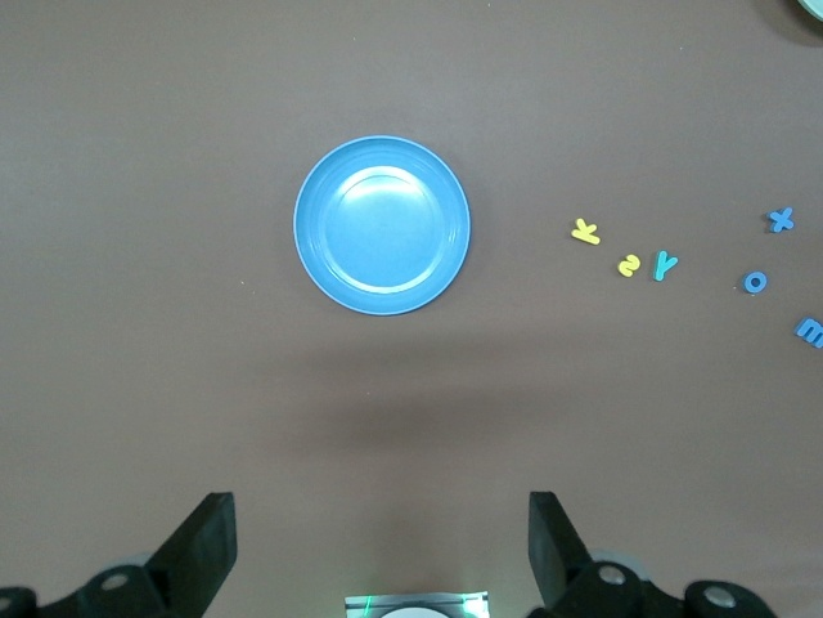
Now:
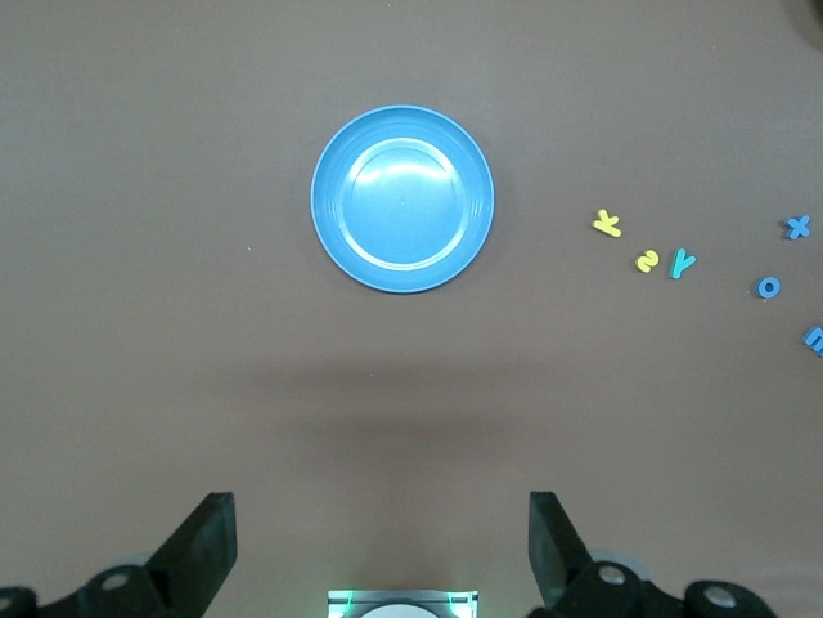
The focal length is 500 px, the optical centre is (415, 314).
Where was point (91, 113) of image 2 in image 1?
[87, 169]
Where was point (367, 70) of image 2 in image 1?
[338, 103]
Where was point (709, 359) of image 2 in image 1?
[699, 357]
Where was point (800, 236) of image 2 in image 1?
[784, 229]
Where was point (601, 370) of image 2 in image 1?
[590, 374]
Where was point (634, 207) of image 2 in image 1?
[612, 214]
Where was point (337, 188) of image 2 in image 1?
[319, 220]
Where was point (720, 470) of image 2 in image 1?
[719, 464]
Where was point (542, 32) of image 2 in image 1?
[506, 50]
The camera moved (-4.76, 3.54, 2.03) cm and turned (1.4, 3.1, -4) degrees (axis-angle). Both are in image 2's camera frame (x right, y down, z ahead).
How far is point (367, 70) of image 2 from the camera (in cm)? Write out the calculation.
Same point in image 1: (338, 103)
Lens distortion: small
Without the rotation = (338, 103) rotated by (-1.4, -3.1, 4) degrees = (326, 110)
Parallax in x = 326 − 367 = -41 px
Pixels from centre = 326 − 415 = -89 px
Depth = (focal length × move right − pixels from centre × move ahead) ÷ parallax = (500 × (-4.76) − (-89) × 2.03) ÷ (-41) = (-2380 − (-180.67)) ÷ (-41) = -2199.33 ÷ (-41) = 53.6 cm
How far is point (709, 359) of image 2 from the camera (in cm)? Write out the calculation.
Same point in image 1: (699, 357)
Lens distortion: small
Without the rotation = (699, 357) rotated by (-1.4, -3.1, 4) degrees = (661, 386)
Parallax in x = 661 − 709 = -48 px
Pixels from centre = 661 − 415 = 246 px
Depth = (focal length × move right − pixels from centre × move ahead) ÷ parallax = (500 × (-4.76) − 246 × 2.03) ÷ (-48) = (-2380 − 499.38) ÷ (-48) = -2879.38 ÷ (-48) = 60.0 cm
